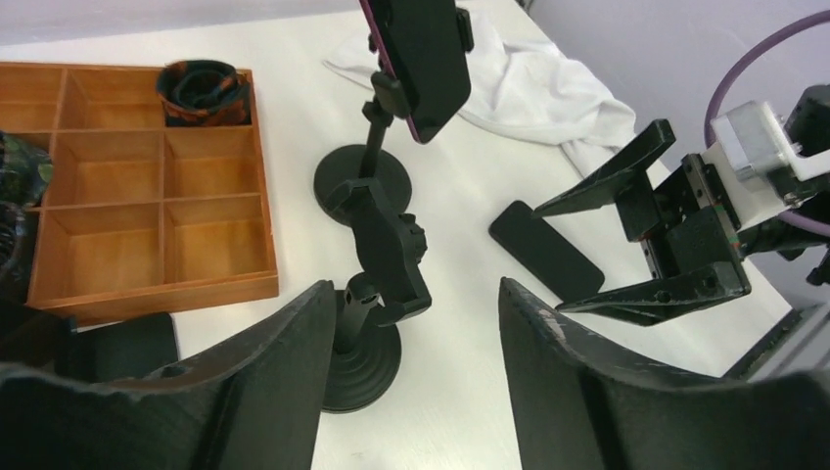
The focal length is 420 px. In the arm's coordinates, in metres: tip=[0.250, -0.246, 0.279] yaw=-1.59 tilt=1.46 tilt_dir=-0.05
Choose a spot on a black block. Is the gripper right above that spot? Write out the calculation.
Black block: at (132, 345)
Spot straight below the gripper: (342, 420)
Offset right in the image ≈ -0.177 m
Offset up in the image ≈ 0.049 m
Image right, in the arm's axes = (cos(yaw), sin(yaw)) = (cos(-1.59), sin(-1.59)) = (-0.019, -1.000)
Image up, in the arm's axes = (-sin(yaw), cos(yaw)) = (1.000, -0.019)
Move = offset right × image right + offset up × image up = -0.177 × (-0.019, -1.000) + 0.049 × (1.000, -0.019) = (0.052, 0.176) m
Goal = tip + move = (0.250, -0.246) + (0.052, 0.176) = (0.302, -0.070) m
Length of the move = √(0.052² + 0.176²) = 0.184 m
Lined up (within 0.02 m)? 0.184 ≥ 0.02, so no
